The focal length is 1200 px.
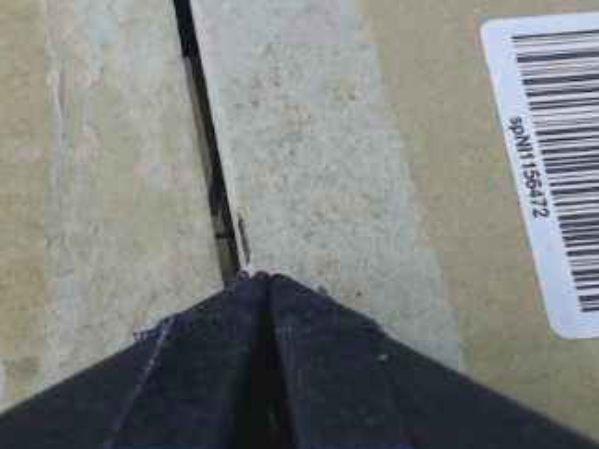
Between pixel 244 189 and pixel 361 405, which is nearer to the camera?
pixel 361 405

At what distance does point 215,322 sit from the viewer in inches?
5.20

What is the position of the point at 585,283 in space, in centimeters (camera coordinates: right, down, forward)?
(4.1, 0.9, 17.4)

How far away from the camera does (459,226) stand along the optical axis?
0.178 meters

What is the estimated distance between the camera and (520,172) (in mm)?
183

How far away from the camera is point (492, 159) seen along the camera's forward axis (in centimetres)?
18.4

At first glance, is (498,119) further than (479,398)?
Yes

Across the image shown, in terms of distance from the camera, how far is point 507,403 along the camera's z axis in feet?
0.355

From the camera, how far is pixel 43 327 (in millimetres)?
170

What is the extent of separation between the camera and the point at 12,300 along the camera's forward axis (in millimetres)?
172

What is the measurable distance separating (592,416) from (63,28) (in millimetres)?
104

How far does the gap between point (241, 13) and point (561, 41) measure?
5.2 centimetres

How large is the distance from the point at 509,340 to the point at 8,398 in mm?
70

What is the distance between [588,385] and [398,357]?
0.054 meters

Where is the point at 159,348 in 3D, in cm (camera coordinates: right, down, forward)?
(-1.5, 1.3, 12.6)

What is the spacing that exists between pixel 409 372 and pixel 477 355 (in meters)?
0.052

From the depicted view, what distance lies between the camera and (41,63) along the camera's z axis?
0.639 feet

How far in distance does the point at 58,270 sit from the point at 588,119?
85 millimetres

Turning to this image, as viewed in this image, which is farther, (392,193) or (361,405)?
(392,193)

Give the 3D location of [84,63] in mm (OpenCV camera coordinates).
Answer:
(-35, -26, 195)

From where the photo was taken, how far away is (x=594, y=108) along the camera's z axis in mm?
189
